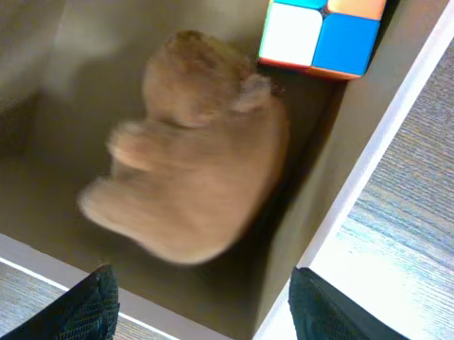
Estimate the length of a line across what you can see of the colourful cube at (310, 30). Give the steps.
Physical size ≈ 5.0 cm
Edge pixels: (266, 22), (374, 42)
Size in pixels = √((374 − 266)² + (42 − 22)²) = 110 px
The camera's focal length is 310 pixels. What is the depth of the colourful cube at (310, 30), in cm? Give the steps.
Distance = focal length × physical size / size in pixels = 310 × 5.0 / 110 = 14.1 cm
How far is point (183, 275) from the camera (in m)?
0.164
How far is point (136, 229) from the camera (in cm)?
14.0
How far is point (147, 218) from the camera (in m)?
0.139
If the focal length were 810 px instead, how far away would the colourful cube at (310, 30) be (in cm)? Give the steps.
Distance = focal length × physical size / size in pixels = 810 × 5.0 / 110 = 36.8 cm
